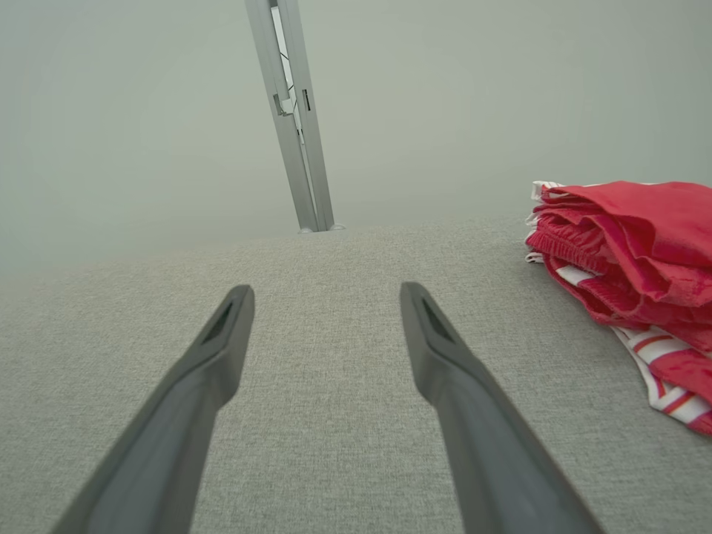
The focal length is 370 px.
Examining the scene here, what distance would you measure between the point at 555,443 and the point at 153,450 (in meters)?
0.200

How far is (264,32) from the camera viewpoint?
58.0 centimetres

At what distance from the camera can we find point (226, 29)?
0.577m

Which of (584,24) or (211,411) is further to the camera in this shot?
(584,24)

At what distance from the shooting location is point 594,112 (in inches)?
24.88

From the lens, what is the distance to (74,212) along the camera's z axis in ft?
2.511

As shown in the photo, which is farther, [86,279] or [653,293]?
[86,279]

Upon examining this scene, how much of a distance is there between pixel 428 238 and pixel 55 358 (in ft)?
1.214

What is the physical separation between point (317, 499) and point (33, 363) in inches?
11.15

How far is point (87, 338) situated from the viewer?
1.000ft

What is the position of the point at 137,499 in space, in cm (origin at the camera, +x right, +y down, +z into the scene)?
(-3.3, 3.6, 5.2)

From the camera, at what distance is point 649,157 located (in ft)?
2.185

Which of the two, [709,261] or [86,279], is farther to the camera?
[86,279]

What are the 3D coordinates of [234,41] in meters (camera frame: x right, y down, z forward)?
(-0.201, -0.379, 0.586)

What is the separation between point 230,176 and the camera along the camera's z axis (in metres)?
0.709

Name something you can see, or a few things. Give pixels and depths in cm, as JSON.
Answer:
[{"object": "bench", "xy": [62, 355], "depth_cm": 28.9}, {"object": "garment", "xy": [663, 253], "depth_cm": 20.3}, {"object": "grey post", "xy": [294, 119], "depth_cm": 65.3}]

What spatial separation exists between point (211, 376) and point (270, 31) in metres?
0.658

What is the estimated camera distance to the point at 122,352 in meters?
0.283
